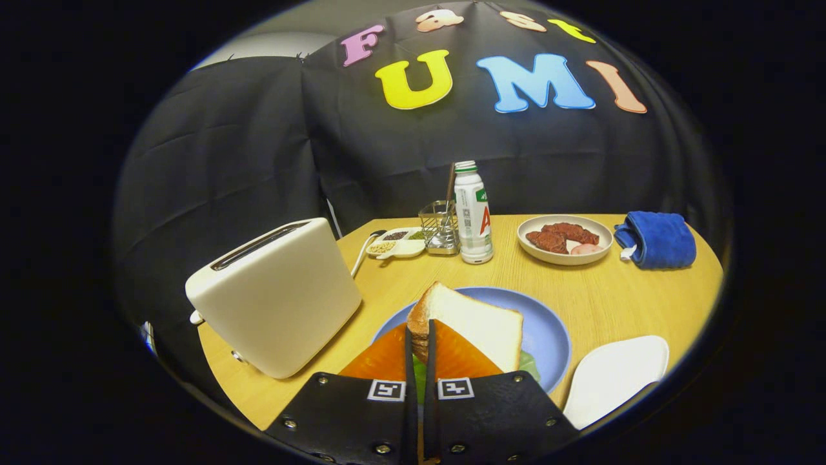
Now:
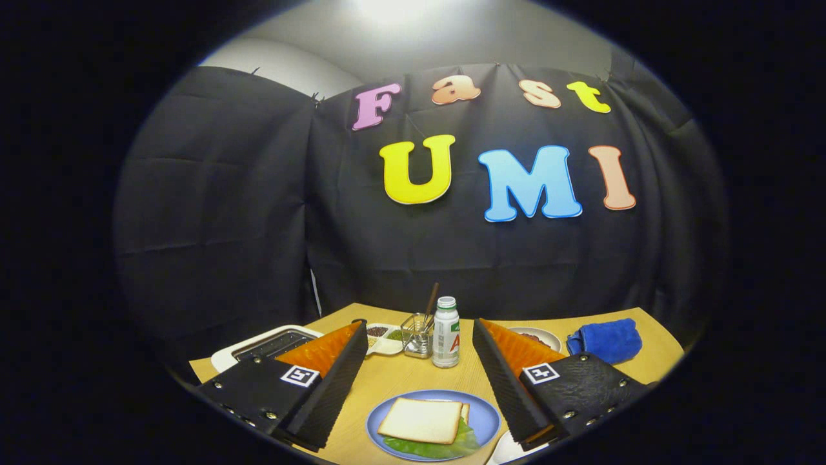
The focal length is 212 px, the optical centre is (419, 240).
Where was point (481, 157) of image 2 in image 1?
[479, 63]
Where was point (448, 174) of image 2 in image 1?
[449, 77]
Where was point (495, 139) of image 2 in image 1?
[489, 50]
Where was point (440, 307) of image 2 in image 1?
[459, 170]
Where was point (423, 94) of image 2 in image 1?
[407, 27]
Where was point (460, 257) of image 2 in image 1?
[478, 152]
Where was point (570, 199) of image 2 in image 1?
[580, 94]
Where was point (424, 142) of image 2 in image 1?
[418, 58]
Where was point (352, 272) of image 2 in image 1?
[369, 190]
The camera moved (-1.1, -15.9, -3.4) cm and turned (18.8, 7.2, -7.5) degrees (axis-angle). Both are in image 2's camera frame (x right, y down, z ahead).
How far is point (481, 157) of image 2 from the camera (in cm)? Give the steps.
Match in image 1: (479, 63)
Lens distortion: too large to triangulate
Depth by eye ≈ 71.1 cm
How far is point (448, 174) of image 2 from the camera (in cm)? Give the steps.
Match in image 1: (449, 77)
Lens distortion: too large to triangulate
Depth by eye ≈ 76.4 cm
